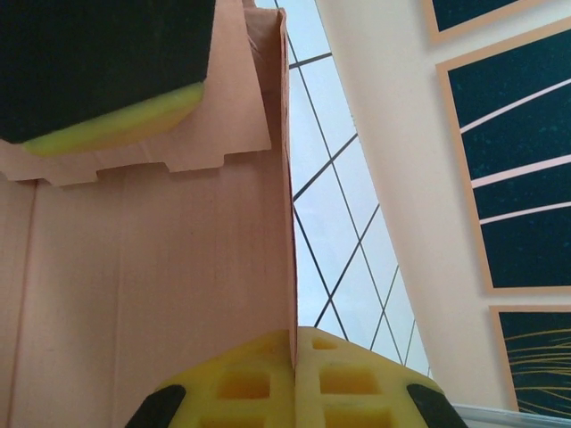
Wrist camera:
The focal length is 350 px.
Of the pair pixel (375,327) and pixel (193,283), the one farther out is pixel (375,327).
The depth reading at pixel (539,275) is 0.46 m.
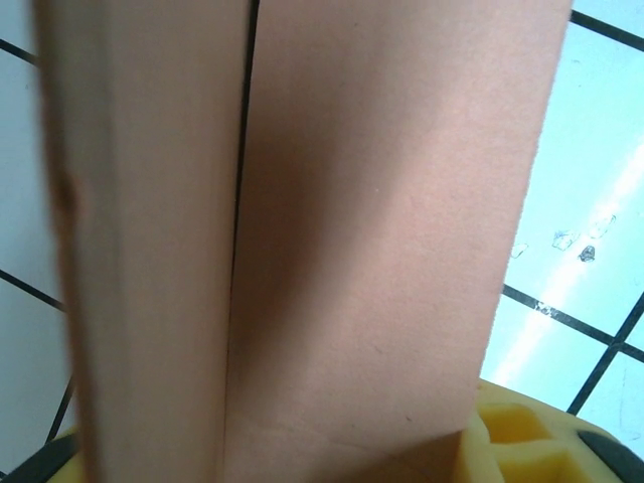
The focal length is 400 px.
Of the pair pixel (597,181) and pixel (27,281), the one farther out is pixel (27,281).
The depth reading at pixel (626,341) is 0.15 m.
